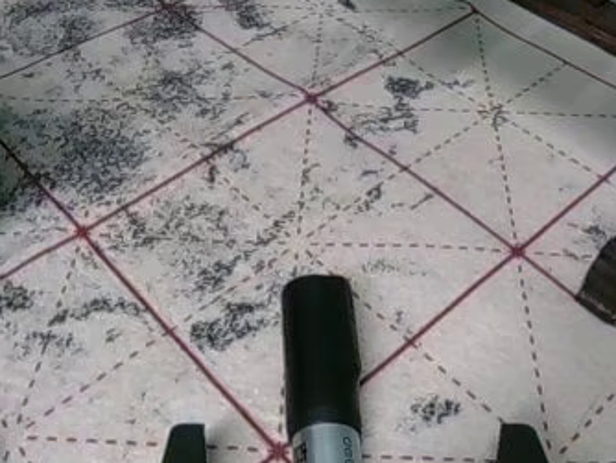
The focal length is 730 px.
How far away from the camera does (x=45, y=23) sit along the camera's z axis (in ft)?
1.054

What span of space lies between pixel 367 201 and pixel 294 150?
0.036 meters

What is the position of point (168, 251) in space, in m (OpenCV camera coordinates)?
(-0.044, 0.006, 0.234)

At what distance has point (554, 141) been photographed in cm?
26.8

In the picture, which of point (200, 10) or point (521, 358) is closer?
point (521, 358)

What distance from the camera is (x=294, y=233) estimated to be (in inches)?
9.37

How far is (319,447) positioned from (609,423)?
8.0cm

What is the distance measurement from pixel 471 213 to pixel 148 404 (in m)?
0.120

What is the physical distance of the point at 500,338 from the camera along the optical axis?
0.691 feet

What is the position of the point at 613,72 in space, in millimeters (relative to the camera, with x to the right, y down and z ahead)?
(126, -66, 296)

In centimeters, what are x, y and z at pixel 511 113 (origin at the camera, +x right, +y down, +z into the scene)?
(7.9, -4.6, 27.8)

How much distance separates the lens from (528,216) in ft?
0.794

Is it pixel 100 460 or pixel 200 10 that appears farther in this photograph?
pixel 200 10

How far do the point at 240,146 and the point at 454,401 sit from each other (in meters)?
0.122

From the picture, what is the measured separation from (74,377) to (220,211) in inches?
2.85

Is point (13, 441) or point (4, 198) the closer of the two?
point (13, 441)

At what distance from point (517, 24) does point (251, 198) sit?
155 mm

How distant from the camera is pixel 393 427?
7.62 inches

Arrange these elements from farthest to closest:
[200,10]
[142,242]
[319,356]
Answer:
[200,10], [142,242], [319,356]

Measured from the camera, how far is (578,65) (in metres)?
0.299

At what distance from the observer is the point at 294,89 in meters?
0.289

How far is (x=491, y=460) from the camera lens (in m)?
0.187

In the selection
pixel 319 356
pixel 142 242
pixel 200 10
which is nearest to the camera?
pixel 319 356
